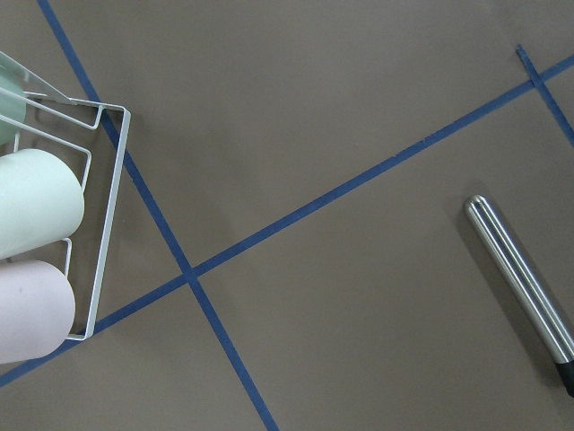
The camera is separated from the surface at (566, 338) by 15.3 inches.
The distance between the lens and the surface at (91, 258) is 15.9 inches.
A straight line from the surface at (182, 28) to the surface at (247, 197) would be 7.3 inches long.
